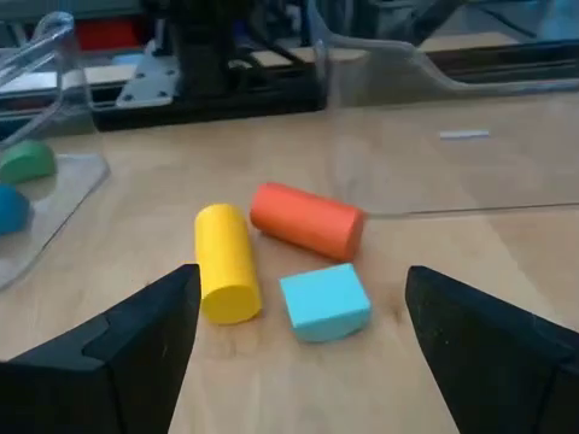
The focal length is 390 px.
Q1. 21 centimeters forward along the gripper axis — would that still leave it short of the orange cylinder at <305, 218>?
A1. nope

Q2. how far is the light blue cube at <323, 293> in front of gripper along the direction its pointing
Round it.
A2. Looks like 6 centimeters.

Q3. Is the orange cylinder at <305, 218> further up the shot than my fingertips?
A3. Yep.

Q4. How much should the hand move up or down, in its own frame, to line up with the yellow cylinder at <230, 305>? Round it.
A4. It's 4 centimeters down in the gripper's frame.

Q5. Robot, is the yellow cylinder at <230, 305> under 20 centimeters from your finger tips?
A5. yep

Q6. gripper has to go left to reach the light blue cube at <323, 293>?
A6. nope

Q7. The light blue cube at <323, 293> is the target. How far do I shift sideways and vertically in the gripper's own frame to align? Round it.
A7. You'd move 1 centimeter right and 4 centimeters down.

